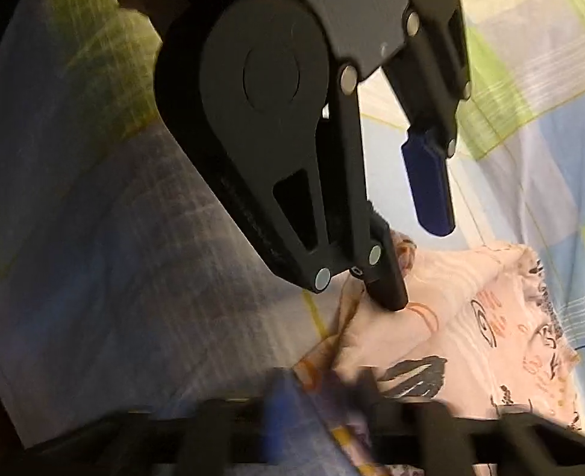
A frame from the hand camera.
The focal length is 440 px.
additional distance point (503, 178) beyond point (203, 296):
16.7 in.
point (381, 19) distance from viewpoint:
4.6 in.
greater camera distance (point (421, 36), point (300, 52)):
Point (421, 36).
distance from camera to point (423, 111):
6.0 in.
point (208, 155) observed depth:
3.9 in.
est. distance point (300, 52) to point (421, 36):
2.3 in.
